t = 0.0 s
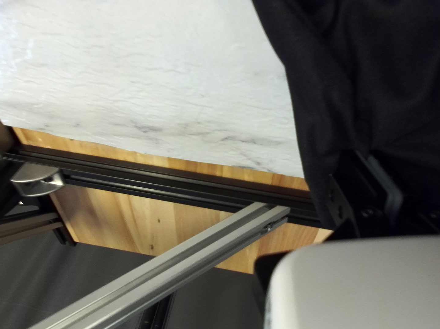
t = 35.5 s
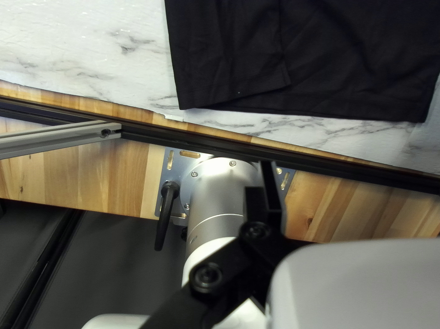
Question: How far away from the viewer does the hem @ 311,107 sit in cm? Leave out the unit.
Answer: 40.8

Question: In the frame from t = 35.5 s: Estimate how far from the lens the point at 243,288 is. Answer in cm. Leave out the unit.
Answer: 10.2

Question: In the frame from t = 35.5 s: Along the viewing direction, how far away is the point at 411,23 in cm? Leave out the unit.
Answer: 36.5

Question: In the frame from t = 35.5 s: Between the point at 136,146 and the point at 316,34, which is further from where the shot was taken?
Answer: point at 136,146

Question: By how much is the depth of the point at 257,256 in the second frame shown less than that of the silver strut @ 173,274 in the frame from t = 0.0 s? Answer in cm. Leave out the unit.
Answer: 10.9

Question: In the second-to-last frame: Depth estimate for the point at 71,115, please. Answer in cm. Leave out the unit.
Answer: 23.7

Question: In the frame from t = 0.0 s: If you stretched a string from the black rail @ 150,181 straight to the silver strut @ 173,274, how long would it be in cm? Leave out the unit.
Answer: 8.3

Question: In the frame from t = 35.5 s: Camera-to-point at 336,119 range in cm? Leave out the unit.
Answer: 42.3

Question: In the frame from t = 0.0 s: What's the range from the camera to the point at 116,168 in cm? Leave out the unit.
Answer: 27.2

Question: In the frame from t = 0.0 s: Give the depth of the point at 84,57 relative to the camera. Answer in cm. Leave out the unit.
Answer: 20.0

